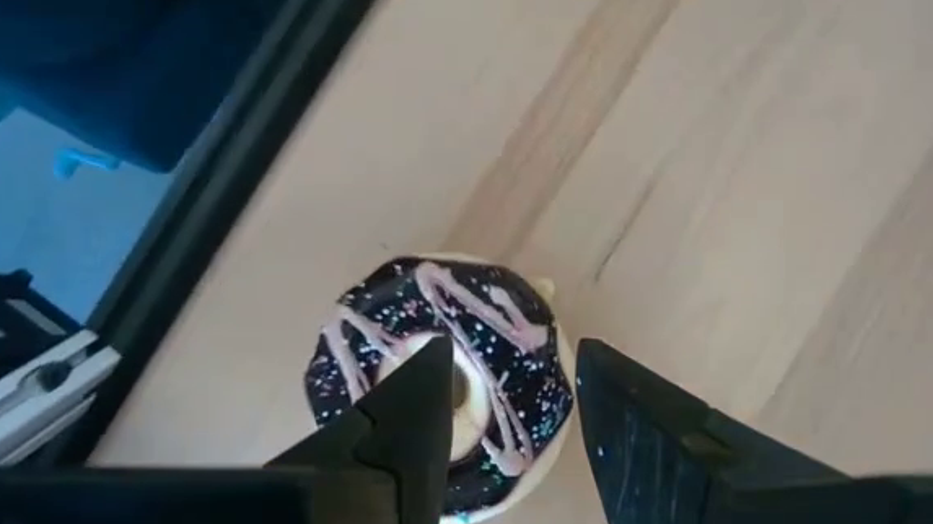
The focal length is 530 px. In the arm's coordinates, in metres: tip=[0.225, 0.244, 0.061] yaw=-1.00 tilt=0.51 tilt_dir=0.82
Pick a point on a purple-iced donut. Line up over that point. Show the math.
Purple-iced donut: pixel (425, 298)
Going straight down, the gripper lands at: (526, 370)
Gap right in the picture ≈ -0.029 m
Gap up in the picture ≈ 0.021 m
Picture right, in the arm's axes = (cos(yaw), sin(yaw)) = (cos(-1.00), sin(-1.00)) = (0.540, -0.841)
Picture up, in the arm's axes = (-sin(yaw), cos(yaw)) = (0.841, 0.540)
Move = gap right * picture right + gap up * picture up = -0.029 * (0.540, -0.841) + 0.021 * (0.841, 0.540) = (0.002, 0.036) m
New position = tip + move = (0.225, 0.244) + (0.002, 0.036) = (0.227, 0.280) m
Length of the move = sqrt(0.002^2 + 0.036^2) = 0.036 m
Already lined up (within 0.02 m)? 0.036 >= 0.02, so no
